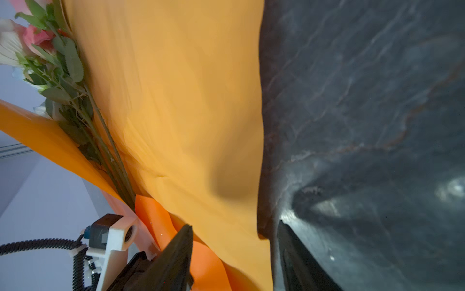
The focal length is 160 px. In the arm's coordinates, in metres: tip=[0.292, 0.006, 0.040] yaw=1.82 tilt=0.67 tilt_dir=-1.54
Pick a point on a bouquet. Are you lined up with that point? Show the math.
Bouquet: pixel (44, 62)
Where the gripper would land if it went straight down: (257, 205)
Gap right in the picture ~ -0.391 m
Gap up in the picture ~ 0.106 m
Picture right, in the arm's axes = (cos(yaw), sin(yaw)) = (cos(1.82), sin(1.82)) = (-0.247, 0.969)
Picture up, in the arm's axes = (-sin(yaw), cos(yaw)) = (-0.969, -0.247)
Move = gap right * picture right + gap up * picture up = -0.391 * (-0.247, 0.969) + 0.106 * (-0.969, -0.247) = (-0.006, -0.405) m
Goal = tip + move = (0.292, 0.006) + (-0.006, -0.405) = (0.286, -0.399) m
Length of the move = sqrt((-0.006)**2 + (-0.405)**2) = 0.405 m
Lined up (within 0.02 m)? 0.405 >= 0.02, so no
